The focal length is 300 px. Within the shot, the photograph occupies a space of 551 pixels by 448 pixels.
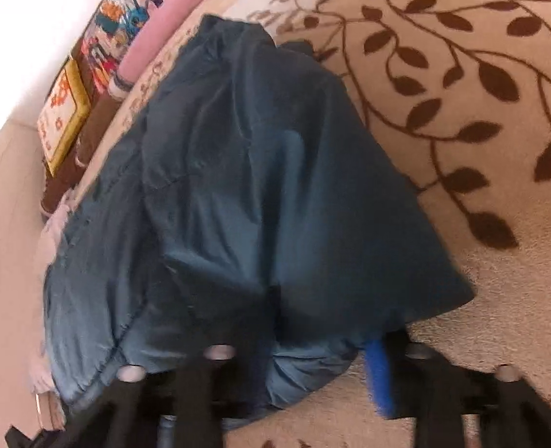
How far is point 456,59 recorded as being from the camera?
126mm

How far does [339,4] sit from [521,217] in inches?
9.05

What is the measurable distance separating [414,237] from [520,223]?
0.051 m

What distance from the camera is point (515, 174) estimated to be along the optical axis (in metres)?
0.096

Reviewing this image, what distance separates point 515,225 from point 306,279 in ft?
0.286

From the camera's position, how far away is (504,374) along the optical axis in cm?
5.5

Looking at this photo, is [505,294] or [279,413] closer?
[505,294]

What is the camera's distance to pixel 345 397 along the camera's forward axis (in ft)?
0.404

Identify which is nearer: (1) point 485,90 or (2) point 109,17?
(1) point 485,90

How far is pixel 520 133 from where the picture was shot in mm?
96

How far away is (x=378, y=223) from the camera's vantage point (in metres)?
0.094

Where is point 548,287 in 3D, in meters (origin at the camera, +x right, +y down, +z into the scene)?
(0.101, 0.025, 0.076)

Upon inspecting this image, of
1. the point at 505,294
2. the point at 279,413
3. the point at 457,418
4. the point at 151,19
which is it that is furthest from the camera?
the point at 151,19

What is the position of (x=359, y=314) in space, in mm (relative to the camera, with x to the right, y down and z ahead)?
(27, 30, 93)

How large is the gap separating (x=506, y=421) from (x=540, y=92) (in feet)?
0.457

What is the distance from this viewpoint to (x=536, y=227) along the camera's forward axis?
0.085 metres

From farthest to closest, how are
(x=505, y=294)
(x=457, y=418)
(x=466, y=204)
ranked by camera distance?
(x=466, y=204)
(x=505, y=294)
(x=457, y=418)

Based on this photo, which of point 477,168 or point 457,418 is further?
point 477,168

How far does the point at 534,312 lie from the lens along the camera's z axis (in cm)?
7.8

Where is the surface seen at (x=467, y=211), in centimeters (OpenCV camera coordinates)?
(8.1, -0.5, 10.9)

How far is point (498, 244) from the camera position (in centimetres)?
9.6

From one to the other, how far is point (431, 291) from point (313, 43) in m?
0.213

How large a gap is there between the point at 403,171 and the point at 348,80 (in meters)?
0.081
